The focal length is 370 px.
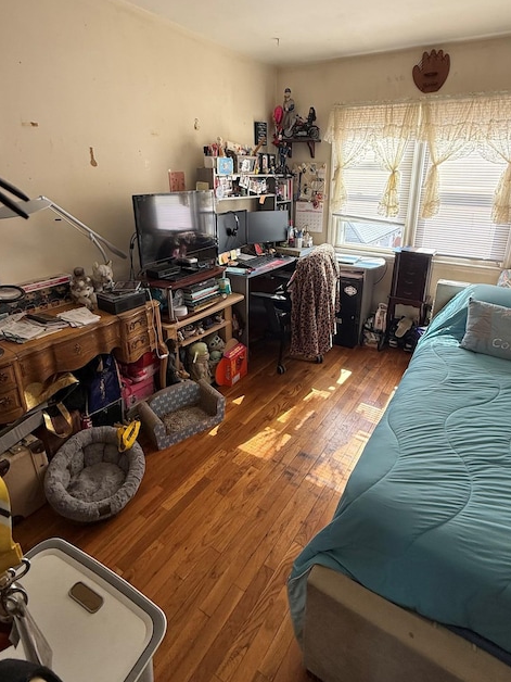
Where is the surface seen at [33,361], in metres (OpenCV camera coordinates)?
(-1.00, 0.07, 1.76)

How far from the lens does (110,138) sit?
220 centimetres

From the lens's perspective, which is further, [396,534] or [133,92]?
[133,92]

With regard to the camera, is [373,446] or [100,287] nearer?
[373,446]

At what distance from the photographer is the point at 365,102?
300cm

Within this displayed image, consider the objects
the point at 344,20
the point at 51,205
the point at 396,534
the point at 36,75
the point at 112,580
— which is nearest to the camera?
the point at 112,580

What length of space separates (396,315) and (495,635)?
2839 millimetres

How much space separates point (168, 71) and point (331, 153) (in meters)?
1.65

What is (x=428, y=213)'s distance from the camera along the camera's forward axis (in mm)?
3065

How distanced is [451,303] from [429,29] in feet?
6.35

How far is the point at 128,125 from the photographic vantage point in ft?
7.45

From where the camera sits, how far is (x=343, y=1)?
1938mm

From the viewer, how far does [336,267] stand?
2.81 m

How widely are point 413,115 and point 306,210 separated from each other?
1274 millimetres

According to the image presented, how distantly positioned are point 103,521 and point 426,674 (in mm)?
1410

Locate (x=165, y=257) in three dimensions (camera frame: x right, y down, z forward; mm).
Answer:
(-598, -570, 2485)

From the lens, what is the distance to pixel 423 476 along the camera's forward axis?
1.28 metres

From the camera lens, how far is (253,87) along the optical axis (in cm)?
311

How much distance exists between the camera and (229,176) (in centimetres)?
289

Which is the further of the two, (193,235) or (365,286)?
(365,286)

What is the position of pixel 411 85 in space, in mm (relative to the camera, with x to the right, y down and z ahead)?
(1291, -2112, 2783)

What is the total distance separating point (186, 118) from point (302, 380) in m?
2.16

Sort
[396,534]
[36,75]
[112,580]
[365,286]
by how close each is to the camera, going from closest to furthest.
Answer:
[112,580], [396,534], [36,75], [365,286]
